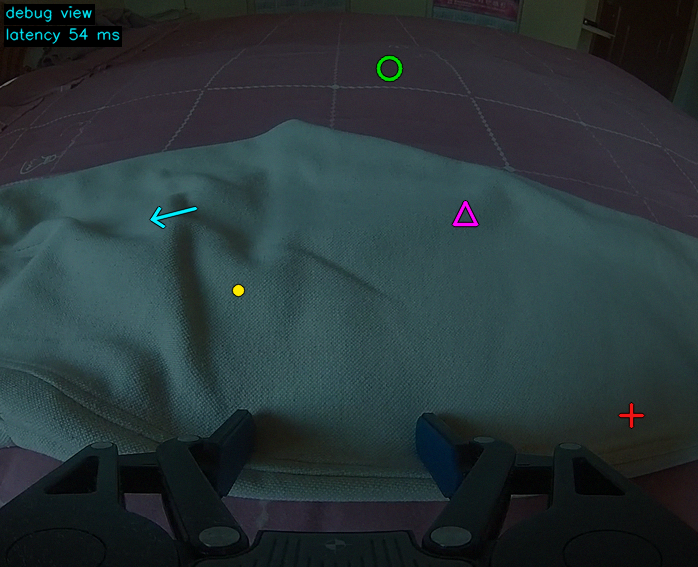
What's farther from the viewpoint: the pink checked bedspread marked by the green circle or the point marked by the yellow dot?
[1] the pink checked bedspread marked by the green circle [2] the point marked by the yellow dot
1
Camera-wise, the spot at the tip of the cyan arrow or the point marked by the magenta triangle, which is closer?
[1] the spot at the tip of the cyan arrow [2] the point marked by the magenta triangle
1
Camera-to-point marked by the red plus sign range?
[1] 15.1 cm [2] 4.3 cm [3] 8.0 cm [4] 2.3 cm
1
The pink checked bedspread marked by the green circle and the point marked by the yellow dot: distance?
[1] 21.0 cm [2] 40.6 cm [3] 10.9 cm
2
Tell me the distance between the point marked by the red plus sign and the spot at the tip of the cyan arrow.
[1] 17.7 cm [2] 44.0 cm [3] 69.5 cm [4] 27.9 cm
4
